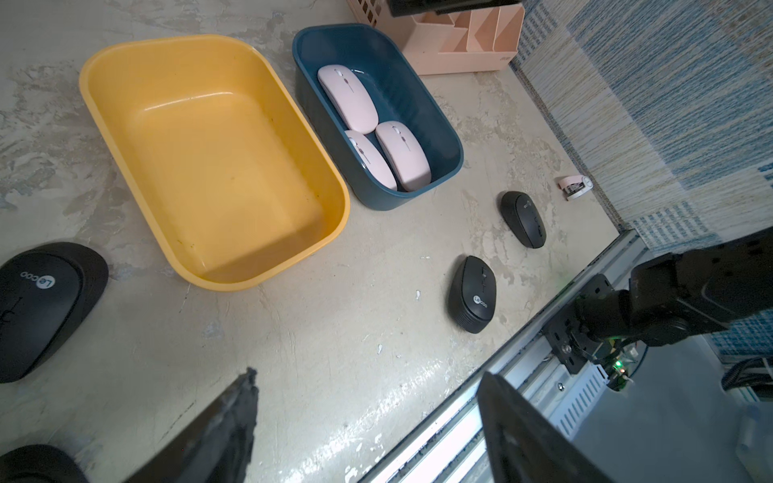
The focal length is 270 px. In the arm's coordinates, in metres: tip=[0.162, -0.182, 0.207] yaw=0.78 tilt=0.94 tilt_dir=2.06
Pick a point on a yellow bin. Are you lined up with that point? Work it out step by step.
Yellow bin: at (240, 192)
Spot straight below the gripper: (301, 372)
Gap right in the picture ≈ -0.084 m
Gap up in the picture ≈ 0.167 m
Picture right, in the arm's axes = (cos(yaw), sin(yaw)) = (cos(0.78), sin(0.78)) = (0.711, 0.703)
Picture up, in the arm's axes = (-sin(yaw), cos(yaw)) = (-0.703, 0.711)
Move = gap right · picture right + gap up · picture up = -0.084 · (0.711, 0.703) + 0.167 · (-0.703, 0.711) = (-0.177, 0.060) m
Goal = tip + move = (0.162, -0.182) + (-0.177, 0.060) = (-0.015, -0.122) m
Distance to move = √((-0.177)² + 0.060²) = 0.187 m
Lined up (within 0.02 m)? 0.187 ≥ 0.02, so no
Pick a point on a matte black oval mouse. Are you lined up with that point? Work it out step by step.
Matte black oval mouse: at (473, 285)
Spot straight below the gripper: (301, 372)
Gap right in the picture ≈ 0.201 m
Gap up in the picture ≈ 0.089 m
Picture right, in the arm's axes = (cos(yaw), sin(yaw)) = (cos(0.78), sin(0.78)) = (0.711, 0.703)
Picture up, in the arm's axes = (-sin(yaw), cos(yaw)) = (-0.703, 0.711)
Move = gap right · picture right + gap up · picture up = 0.201 · (0.711, 0.703) + 0.089 · (-0.703, 0.711) = (0.080, 0.205) m
Goal = tip + move = (0.162, -0.182) + (0.080, 0.205) = (0.242, 0.023) m
Distance to move = √(0.080² + 0.205²) = 0.220 m
Lined up (within 0.02 m)? 0.220 ≥ 0.02, so no
